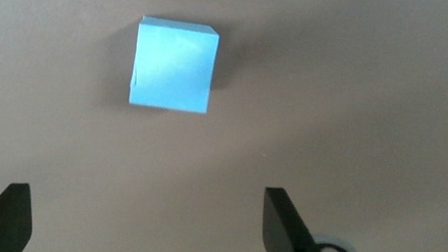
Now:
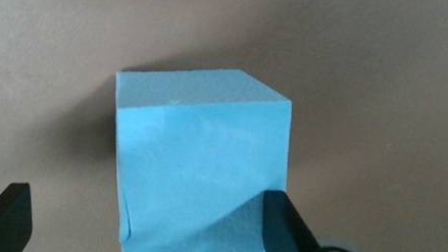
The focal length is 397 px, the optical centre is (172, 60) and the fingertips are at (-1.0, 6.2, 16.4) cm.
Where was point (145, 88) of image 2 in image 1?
[155, 21]
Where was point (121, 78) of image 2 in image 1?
[145, 17]
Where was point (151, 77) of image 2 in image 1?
[160, 19]
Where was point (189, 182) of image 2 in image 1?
[167, 65]
